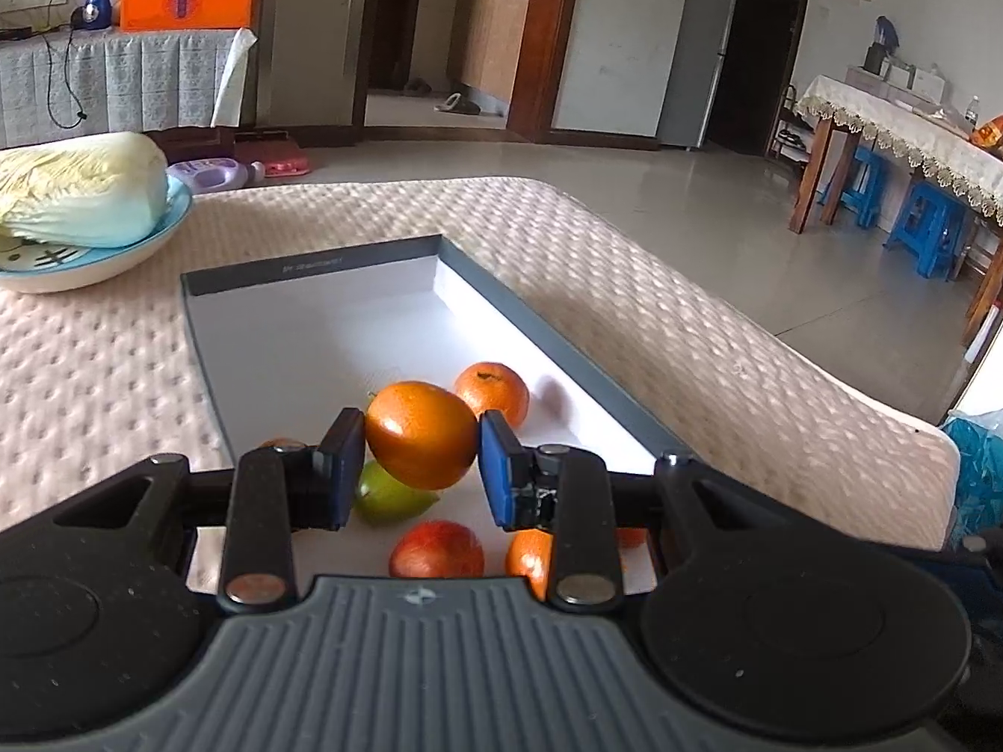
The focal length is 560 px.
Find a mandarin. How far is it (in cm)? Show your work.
Location: (492, 394)
Endpoints: (454, 380), (529, 401)
Size in the image = √((529 - 454)² + (401 - 380)²) = 78 px
Real size ≈ 3.8 cm
Distance from the camera = focal length × real size / size in the image = 560 × 3.8 / 78 = 27.3 cm
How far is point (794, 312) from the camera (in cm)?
158.3
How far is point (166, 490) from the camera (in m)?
0.08
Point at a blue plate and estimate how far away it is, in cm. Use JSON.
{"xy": [51, 276], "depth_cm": 29.8}
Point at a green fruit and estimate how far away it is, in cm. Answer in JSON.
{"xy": [391, 497], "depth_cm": 20.6}
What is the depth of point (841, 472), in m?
0.25
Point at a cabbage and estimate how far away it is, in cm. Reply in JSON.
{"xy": [58, 190], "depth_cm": 32.6}
